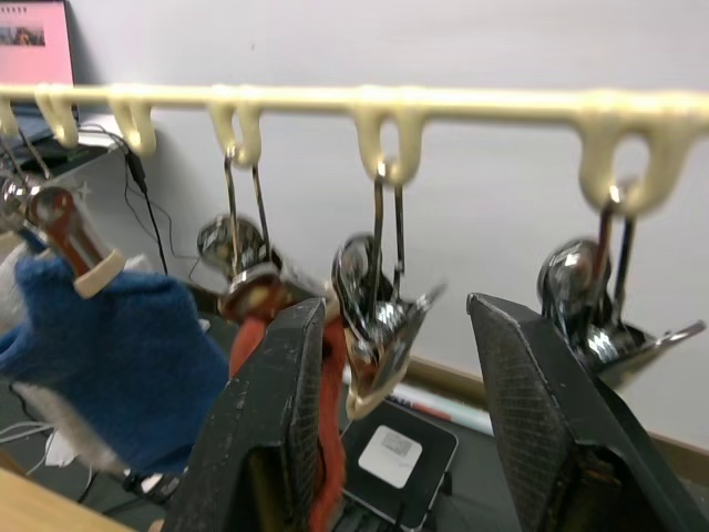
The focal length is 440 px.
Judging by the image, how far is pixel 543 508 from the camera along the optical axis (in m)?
0.067

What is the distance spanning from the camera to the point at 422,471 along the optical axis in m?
0.870

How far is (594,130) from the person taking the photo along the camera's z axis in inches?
4.07

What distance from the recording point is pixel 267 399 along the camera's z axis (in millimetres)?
67

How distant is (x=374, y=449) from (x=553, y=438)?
92.0 centimetres

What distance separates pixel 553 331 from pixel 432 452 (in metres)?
0.916

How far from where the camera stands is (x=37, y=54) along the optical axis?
2.934 ft

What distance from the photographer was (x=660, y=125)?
0.098m

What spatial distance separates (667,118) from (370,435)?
3.039 feet

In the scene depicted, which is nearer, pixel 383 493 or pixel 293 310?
pixel 293 310

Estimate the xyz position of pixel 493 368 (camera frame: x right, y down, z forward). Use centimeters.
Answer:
(3.0, 2.2, 9.1)

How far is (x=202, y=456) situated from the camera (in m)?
0.062

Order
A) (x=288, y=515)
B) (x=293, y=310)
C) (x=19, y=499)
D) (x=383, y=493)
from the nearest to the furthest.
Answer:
1. (x=288, y=515)
2. (x=293, y=310)
3. (x=19, y=499)
4. (x=383, y=493)

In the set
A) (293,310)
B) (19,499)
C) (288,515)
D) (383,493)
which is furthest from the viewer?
(383,493)

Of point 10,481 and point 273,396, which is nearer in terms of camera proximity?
point 273,396

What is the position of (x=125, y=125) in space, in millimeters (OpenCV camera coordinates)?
(-88, -53, 165)

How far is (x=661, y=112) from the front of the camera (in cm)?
9.8

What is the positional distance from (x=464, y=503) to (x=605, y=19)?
33.88 inches

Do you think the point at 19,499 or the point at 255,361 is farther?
the point at 19,499

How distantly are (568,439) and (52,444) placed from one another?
1.204m

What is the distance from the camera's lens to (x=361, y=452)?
2.960 feet

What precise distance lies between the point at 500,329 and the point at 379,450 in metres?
0.903

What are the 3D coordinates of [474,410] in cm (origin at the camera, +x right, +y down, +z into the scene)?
(27.8, 33.7, 98.2)
